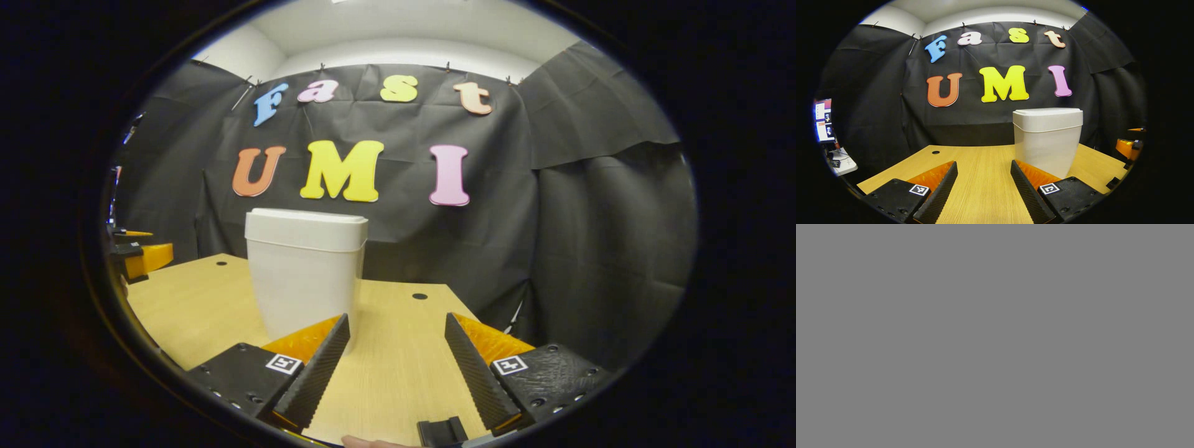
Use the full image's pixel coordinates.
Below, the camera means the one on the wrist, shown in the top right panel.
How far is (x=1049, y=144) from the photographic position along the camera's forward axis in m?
0.262

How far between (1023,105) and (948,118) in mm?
592

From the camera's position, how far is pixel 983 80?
860 millimetres

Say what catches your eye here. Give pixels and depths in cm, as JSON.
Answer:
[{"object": "pale wooden desktop", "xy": [983, 183], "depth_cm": 34.3}, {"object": "white plastic desktop bin", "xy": [1045, 145], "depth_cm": 26.3}]

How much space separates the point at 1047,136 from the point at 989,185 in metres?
0.289

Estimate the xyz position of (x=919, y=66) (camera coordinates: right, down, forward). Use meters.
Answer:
(-0.693, -0.496, 0.796)

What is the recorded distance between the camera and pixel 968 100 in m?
0.839

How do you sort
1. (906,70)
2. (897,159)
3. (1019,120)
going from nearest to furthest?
(1019,120)
(897,159)
(906,70)

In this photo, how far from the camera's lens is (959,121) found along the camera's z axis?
808mm

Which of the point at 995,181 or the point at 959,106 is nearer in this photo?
the point at 995,181

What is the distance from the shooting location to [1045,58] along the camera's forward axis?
844mm

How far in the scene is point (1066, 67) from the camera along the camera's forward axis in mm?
774

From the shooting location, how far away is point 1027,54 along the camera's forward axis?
0.886 meters

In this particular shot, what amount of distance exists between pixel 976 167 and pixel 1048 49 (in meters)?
1.224

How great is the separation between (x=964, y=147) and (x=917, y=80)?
0.780 m

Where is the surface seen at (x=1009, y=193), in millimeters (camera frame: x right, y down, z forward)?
(57, 309, 281)

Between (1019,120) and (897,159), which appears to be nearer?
(1019,120)

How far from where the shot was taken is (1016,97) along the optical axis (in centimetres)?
84.9
